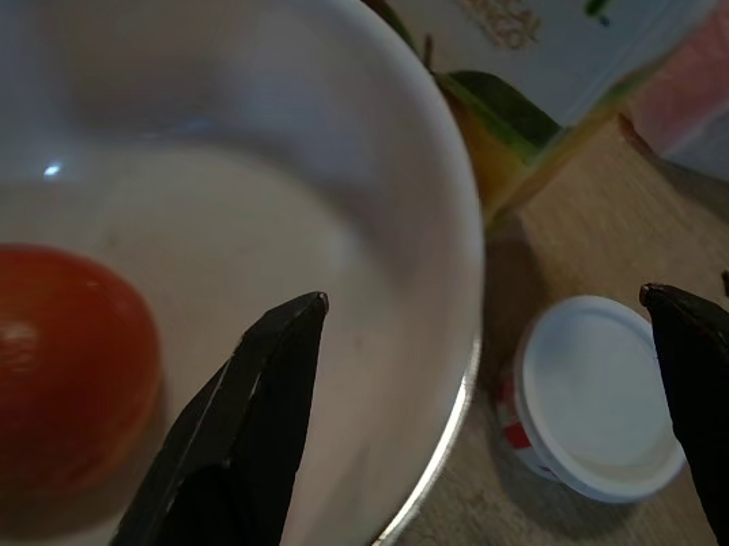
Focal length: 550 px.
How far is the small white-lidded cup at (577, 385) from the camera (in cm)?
17.7
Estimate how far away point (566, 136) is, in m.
0.15
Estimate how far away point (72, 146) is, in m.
0.17
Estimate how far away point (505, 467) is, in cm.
19.6
